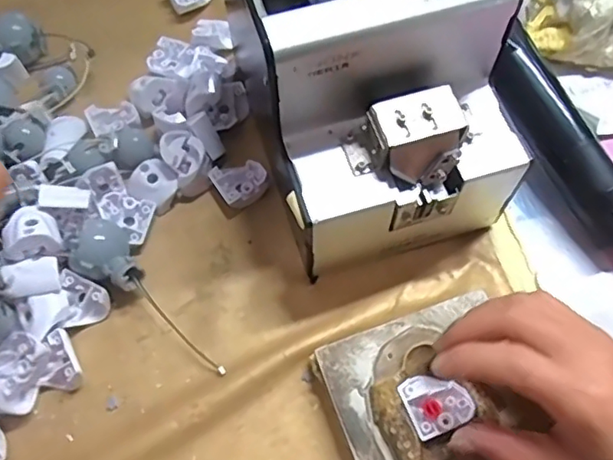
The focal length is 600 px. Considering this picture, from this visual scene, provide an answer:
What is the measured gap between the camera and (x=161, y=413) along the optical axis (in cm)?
33.6

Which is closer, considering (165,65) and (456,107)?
(456,107)

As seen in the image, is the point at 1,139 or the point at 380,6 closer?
the point at 380,6

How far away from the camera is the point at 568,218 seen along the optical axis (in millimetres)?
382

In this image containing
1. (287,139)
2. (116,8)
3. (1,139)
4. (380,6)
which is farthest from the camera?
(116,8)

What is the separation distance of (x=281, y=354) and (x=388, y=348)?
0.206 feet

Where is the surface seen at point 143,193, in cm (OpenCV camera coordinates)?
(-10.7, -2.4, 39.3)

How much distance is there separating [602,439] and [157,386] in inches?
9.03

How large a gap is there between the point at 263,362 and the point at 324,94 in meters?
0.155

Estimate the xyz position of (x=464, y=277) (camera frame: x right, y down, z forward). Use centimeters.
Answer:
(9.6, 2.9, 36.4)

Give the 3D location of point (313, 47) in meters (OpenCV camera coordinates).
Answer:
(0.003, -0.085, 0.278)

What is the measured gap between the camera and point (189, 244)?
38.8cm

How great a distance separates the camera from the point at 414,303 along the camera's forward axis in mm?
359

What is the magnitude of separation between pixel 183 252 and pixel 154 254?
0.061ft

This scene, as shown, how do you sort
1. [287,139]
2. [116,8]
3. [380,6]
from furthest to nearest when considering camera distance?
[116,8], [287,139], [380,6]

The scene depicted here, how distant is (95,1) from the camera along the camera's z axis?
0.511 m

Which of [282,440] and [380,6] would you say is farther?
[282,440]

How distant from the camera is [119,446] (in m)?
0.328

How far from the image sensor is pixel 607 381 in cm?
26.2

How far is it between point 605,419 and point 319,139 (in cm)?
19.1

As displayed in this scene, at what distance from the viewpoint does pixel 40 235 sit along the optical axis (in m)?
0.348

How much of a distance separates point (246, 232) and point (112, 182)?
95 mm

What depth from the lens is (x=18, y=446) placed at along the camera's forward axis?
33.2 centimetres
